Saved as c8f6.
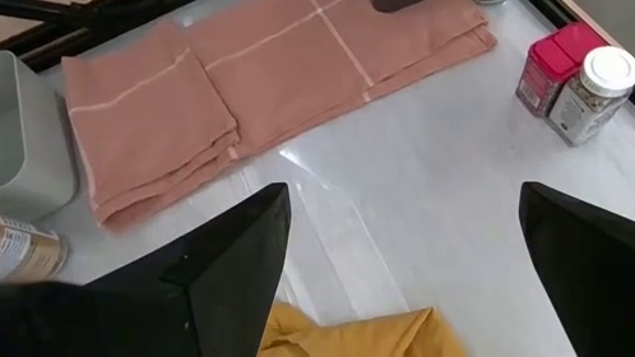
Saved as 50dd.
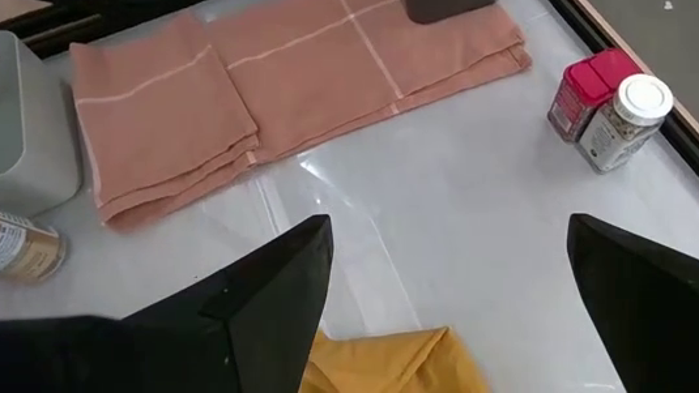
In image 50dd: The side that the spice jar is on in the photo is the right.
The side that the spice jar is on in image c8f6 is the right.
